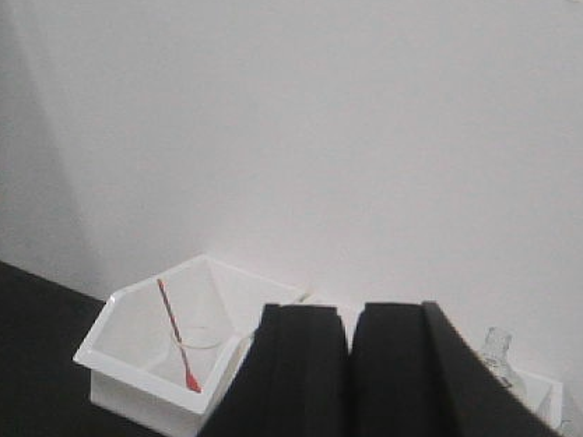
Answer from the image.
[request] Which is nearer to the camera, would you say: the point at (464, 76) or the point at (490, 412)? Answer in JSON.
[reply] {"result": "point at (490, 412)"}
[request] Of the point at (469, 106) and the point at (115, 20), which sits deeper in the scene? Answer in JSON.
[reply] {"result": "point at (115, 20)"}
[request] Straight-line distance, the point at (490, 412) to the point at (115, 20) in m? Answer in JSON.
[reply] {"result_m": 0.926}
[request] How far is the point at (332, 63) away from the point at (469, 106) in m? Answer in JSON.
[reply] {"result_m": 0.173}
